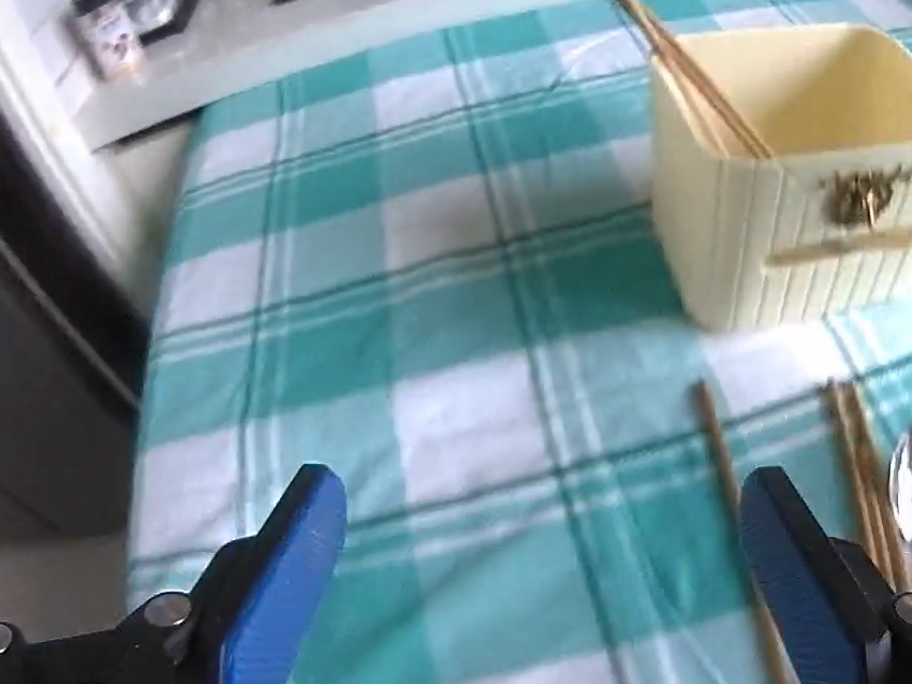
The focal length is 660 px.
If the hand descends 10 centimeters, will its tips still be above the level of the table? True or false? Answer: True
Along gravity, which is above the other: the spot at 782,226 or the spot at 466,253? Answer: The spot at 782,226
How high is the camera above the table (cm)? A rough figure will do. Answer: 31 centimeters
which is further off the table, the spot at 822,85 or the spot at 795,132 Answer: The spot at 822,85
